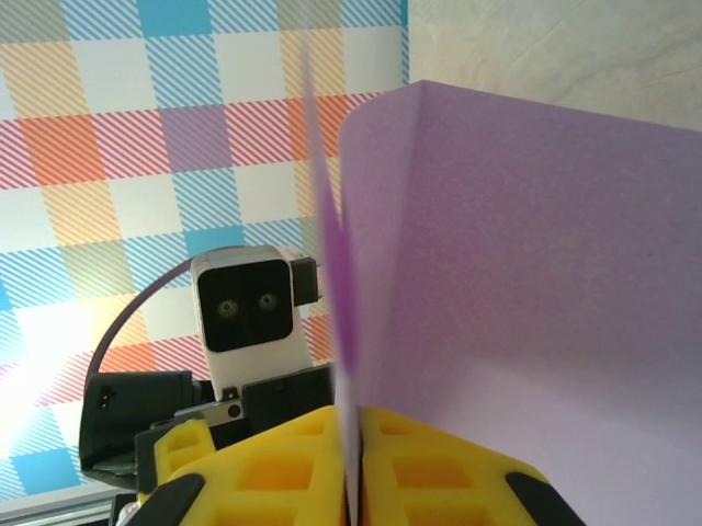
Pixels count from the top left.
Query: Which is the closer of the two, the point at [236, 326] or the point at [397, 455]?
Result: point at [397, 455]
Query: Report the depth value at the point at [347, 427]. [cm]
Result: 7.2
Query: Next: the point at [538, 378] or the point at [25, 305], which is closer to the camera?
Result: point at [538, 378]
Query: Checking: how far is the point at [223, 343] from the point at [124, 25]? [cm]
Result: 52.1
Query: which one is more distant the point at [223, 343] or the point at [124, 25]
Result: point at [124, 25]
